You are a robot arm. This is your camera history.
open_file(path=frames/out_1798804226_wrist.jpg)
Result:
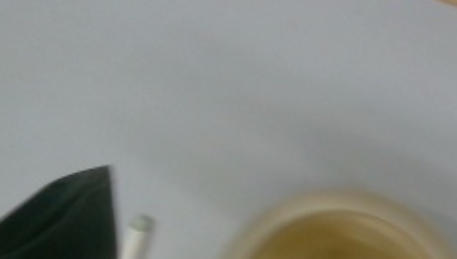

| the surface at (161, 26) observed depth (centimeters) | 35.3 |
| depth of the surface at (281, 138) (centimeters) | 28.7 |
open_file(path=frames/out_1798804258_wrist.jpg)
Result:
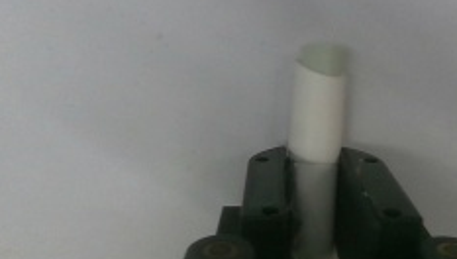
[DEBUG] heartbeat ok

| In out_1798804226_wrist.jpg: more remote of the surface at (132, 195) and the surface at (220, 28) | surface at (220, 28) |
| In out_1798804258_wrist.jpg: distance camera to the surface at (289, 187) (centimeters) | 8.6 |
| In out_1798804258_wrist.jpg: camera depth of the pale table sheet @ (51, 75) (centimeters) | 11.9 |
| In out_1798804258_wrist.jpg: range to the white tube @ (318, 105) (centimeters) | 9.2 |
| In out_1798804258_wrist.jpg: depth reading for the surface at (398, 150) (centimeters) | 10.7 |
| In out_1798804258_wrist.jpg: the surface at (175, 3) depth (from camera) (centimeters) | 11.6 |
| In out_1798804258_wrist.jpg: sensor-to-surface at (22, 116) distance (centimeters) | 12.0 |
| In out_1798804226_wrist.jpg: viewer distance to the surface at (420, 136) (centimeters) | 26.7 |
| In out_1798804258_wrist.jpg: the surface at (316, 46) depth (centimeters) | 11.0 |
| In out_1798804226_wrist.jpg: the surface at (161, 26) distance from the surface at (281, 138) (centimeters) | 14.0 |
